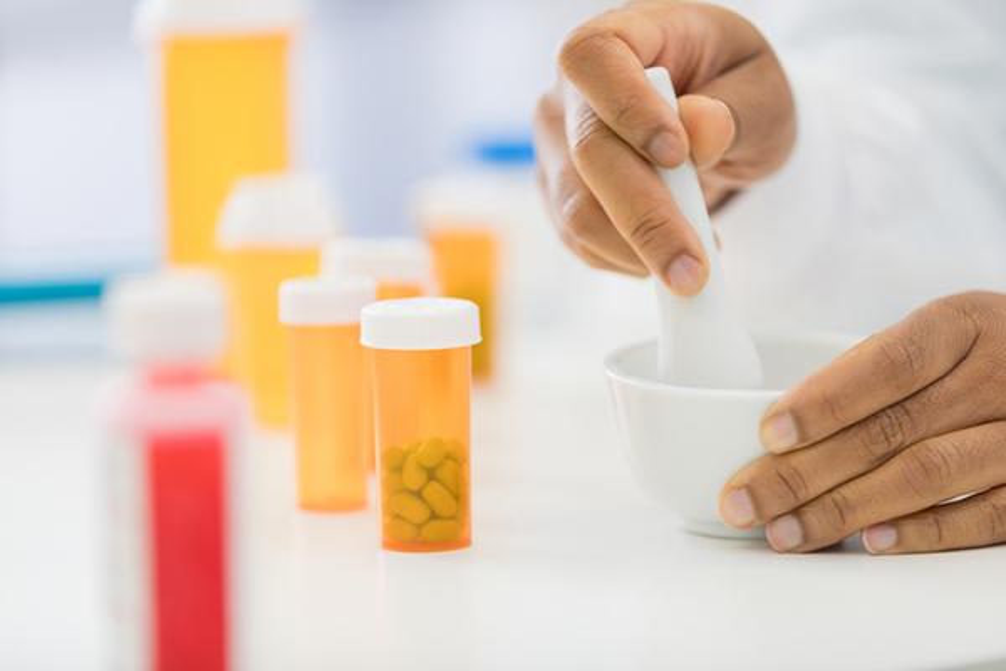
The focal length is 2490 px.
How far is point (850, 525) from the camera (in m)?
0.726
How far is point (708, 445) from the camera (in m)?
0.721
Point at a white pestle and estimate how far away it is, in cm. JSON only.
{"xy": [710, 312], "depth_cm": 73.2}
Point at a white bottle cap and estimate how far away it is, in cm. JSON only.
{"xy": [277, 212], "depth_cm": 91.7}
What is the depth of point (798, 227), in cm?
92.8
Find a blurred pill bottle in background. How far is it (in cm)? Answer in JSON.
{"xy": [257, 274], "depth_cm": 91.9}
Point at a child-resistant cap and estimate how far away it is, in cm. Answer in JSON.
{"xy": [168, 317], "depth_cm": 57.6}
